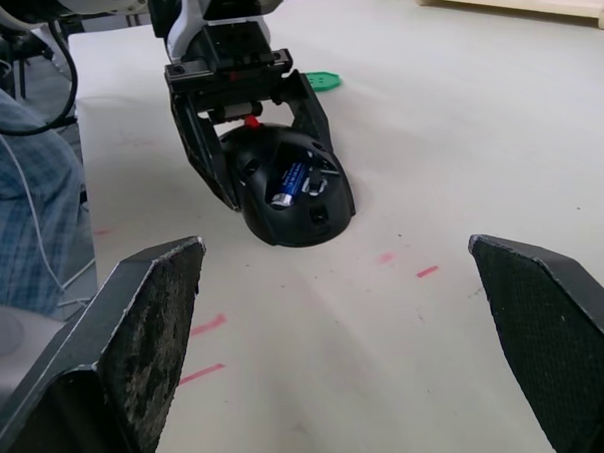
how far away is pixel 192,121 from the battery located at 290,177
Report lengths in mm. 66
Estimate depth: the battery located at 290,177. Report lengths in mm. 204
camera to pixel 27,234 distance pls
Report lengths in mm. 760
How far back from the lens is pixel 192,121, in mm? 219
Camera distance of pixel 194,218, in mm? 217
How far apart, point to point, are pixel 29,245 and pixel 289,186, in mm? 774
